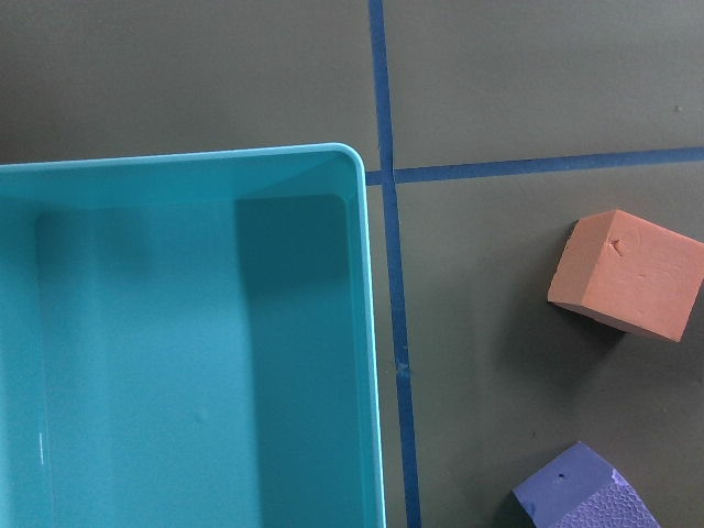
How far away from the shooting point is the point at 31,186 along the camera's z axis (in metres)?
0.293

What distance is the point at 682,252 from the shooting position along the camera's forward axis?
0.989 ft

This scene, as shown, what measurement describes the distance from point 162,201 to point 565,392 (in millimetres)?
314

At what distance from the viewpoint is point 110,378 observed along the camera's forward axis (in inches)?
14.25

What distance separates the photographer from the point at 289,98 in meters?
0.363

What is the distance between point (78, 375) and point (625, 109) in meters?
0.431

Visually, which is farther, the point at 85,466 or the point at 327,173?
the point at 85,466

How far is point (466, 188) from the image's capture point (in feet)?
1.189

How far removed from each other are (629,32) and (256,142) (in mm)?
276

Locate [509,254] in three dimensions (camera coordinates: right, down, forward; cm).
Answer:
(11.1, -0.9, 36.2)

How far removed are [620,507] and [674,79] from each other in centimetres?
29.1

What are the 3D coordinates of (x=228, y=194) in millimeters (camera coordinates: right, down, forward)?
(-84, -49, 347)

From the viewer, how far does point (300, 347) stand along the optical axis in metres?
0.361

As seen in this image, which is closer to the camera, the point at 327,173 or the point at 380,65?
the point at 327,173

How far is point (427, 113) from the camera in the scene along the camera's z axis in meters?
0.363

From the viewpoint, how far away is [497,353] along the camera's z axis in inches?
14.25

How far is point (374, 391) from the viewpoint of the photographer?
262 mm

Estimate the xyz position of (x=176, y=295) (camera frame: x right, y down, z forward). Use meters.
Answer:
(-0.124, 0.020, 0.362)

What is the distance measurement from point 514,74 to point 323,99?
5.35 inches

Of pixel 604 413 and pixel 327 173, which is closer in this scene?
pixel 327 173

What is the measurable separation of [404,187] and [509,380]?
155 mm
